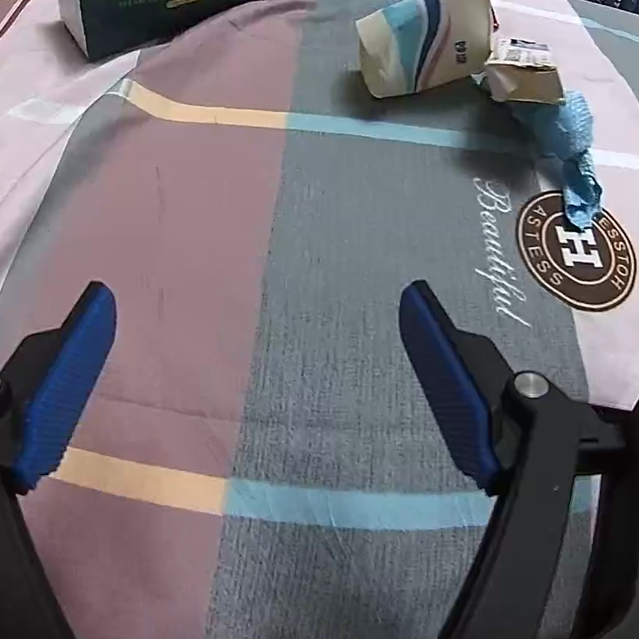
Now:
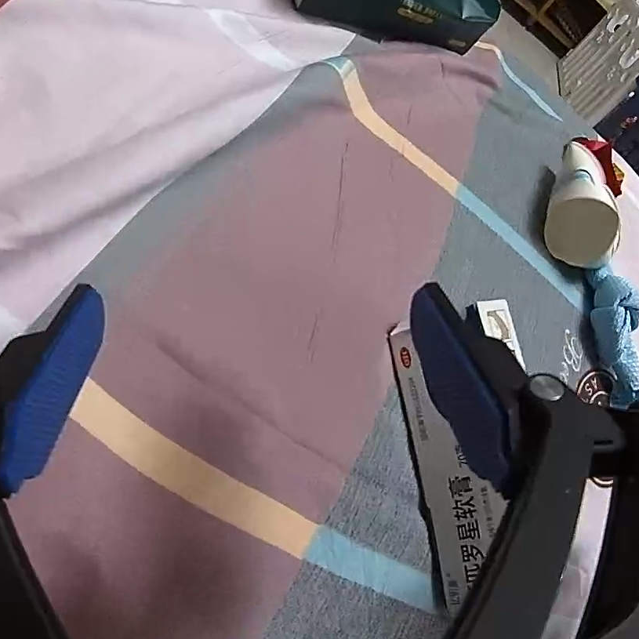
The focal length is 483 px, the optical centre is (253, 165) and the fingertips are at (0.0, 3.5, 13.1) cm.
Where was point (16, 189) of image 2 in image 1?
out of view
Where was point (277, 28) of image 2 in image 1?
[70, 88]
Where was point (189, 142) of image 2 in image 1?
[9, 218]
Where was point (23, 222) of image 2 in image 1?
out of view
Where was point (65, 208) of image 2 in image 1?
out of view
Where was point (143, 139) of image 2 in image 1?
out of view
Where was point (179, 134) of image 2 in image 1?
[2, 216]
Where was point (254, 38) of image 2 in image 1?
[52, 108]
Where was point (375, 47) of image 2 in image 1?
[158, 49]
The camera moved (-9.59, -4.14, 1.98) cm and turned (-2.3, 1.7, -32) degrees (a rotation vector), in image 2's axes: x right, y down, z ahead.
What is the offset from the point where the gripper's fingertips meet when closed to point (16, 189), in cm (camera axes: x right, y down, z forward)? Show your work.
Same point in image 1: out of view, so can't triangulate
Depth by eye: about 15.2 cm
Right of the camera: about -8.2 cm
Down from the camera: about 0.8 cm
From the fingertips = (right, down, depth) - fingertips = (-8.2, 0.8, 15.2) - (0.0, 3.5, 13.1) = (-8.2, -2.7, 2.1) cm
Between the fingers? no
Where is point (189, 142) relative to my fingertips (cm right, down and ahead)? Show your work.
Same point in image 1: (9, 218)
Lens distortion: too large to triangulate
Depth by eye: about 19.2 cm
Right of the camera = (x - centre x) * depth / focal length = (189 - 253) * 19.2 / 483 = -2.5 cm
Down from the camera = (y - centre y) * depth / focal length = (142 - 165) * 19.2 / 483 = -0.9 cm
From the fingertips = (right, down, depth) - fingertips = (-2.5, -0.9, 19.2) - (0.0, 3.5, 13.1) = (-2.5, -4.4, 6.1) cm
Between the fingers? no
